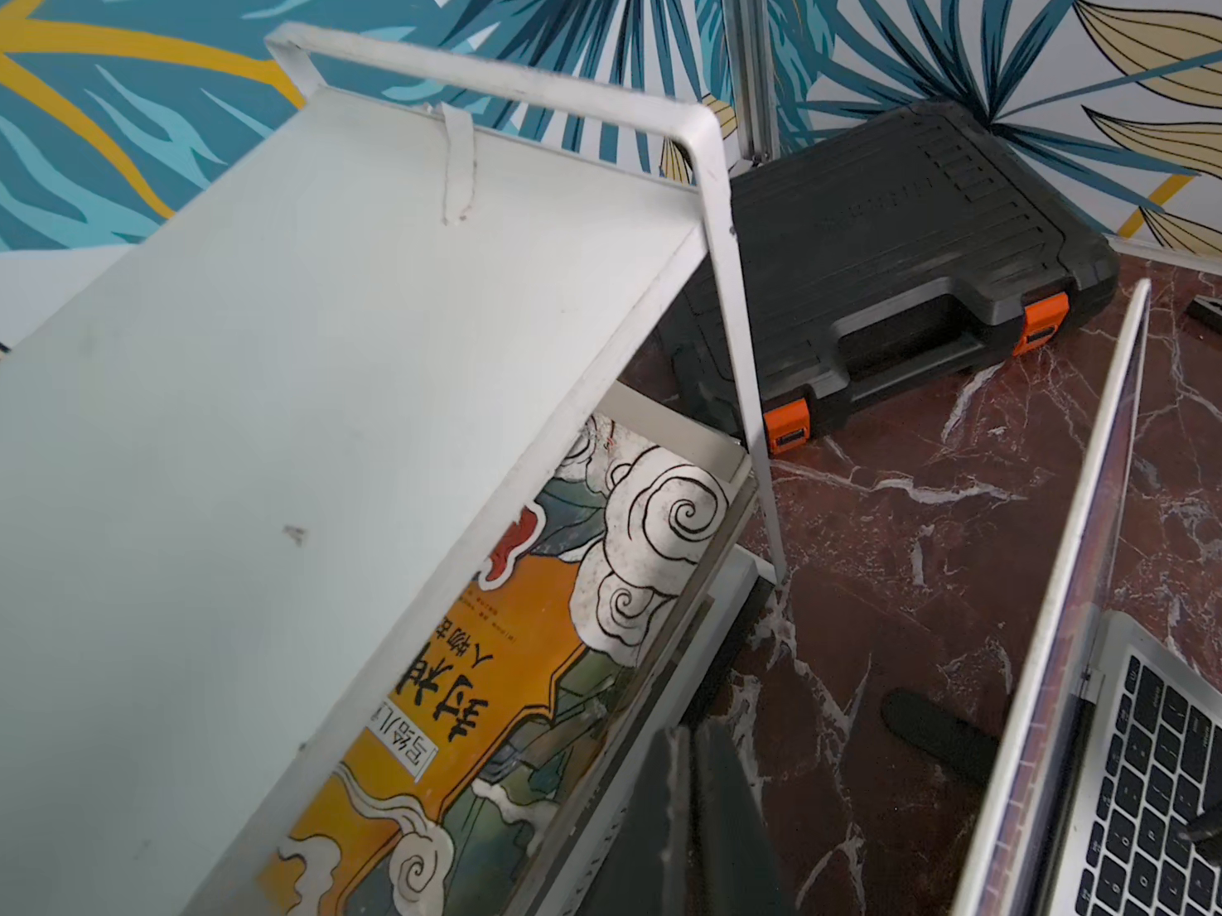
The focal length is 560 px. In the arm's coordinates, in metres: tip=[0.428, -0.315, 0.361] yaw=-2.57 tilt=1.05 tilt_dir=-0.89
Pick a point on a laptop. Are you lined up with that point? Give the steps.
Laptop: at (1127, 748)
Going straight down, the gripper lands at: (687, 747)
Error right in the picture ≈ 0.174 m
Error up in the picture ≈ 0.015 m
Picture right, in the arm's axes = (cos(yaw), sin(yaw)) = (cos(-2.57), sin(-2.57)) = (-0.841, -0.541)
Picture up, in the arm's axes = (-sin(yaw), cos(yaw)) = (0.541, -0.841)
Move = error right × picture right + error up × picture up = 0.174 × (-0.841, -0.541) + 0.015 × (0.541, -0.841) = (-0.138, -0.107) m
Target = tip + move = (0.428, -0.315) + (-0.138, -0.107) = (0.290, -0.422) m
Length of the move = √((-0.138)² + (-0.107)²) = 0.175 m
Lined up (within 0.02 m)? 0.175 ≥ 0.02, so no
